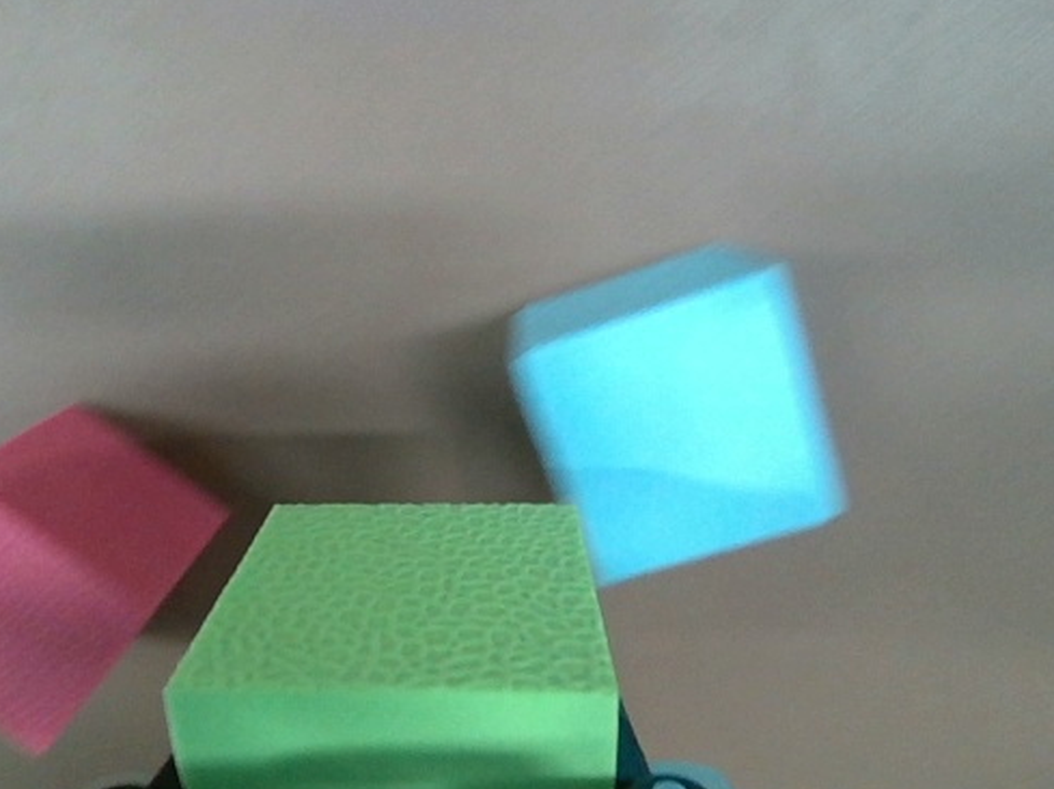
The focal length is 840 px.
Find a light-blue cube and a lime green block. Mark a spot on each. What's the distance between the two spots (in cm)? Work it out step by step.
Light-blue cube: pixel (664, 378), depth: about 18.3 cm
Lime green block: pixel (391, 701), depth: about 10.8 cm
Difference in the image plane: about 6.9 cm
Depth difference = 18.3 - 10.8 = 7.5 cm
Distance = sqrt(difference in the image plane^2 + depth difference^2) = sqrt(6.9^2 + 7.5^2) = 10.2 cm
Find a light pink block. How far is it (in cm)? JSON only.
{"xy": [46, 552], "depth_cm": 21.0}
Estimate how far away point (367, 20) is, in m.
0.218
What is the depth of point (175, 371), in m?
0.252
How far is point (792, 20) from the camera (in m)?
0.212
